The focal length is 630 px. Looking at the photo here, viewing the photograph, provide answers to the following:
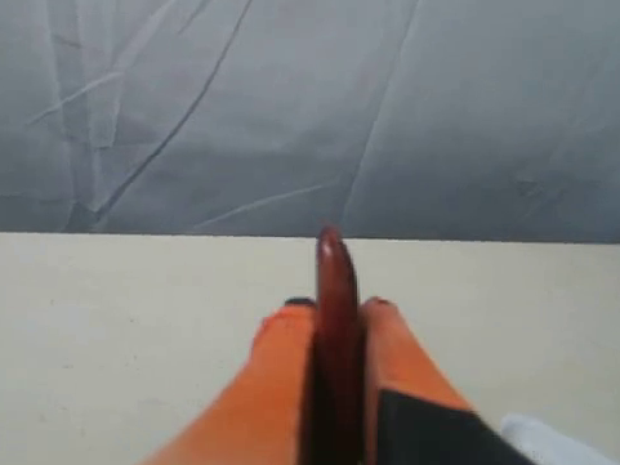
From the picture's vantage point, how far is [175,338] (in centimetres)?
40.0

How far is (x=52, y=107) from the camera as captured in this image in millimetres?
516

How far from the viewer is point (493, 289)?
1.805ft

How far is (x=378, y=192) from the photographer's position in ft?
2.187

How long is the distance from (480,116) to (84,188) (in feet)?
1.287

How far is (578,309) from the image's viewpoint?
1.837 ft

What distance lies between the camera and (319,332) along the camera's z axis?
101 mm

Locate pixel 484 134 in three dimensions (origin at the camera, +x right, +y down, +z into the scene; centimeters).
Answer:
(18.5, -10.4, 66.3)

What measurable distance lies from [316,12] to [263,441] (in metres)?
0.505

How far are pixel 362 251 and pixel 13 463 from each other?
0.309 meters

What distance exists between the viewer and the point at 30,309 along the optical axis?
38.5 cm

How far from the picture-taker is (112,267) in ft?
1.422

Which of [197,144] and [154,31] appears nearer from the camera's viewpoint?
[154,31]

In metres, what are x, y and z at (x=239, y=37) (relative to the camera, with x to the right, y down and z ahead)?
(-0.060, -0.164, 0.527)

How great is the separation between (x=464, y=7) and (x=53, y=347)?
1.441 ft

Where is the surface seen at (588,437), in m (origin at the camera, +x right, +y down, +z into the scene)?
(0.185, 0.135, 0.433)

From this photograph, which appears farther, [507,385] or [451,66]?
[451,66]

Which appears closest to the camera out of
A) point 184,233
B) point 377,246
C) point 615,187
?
point 377,246

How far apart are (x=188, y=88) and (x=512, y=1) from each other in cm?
31.1

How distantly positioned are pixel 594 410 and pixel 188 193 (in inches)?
15.05

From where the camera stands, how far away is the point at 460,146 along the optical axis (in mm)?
664

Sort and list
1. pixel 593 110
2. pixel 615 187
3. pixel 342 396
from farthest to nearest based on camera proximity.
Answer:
pixel 615 187
pixel 593 110
pixel 342 396

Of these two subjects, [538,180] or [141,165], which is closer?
[141,165]
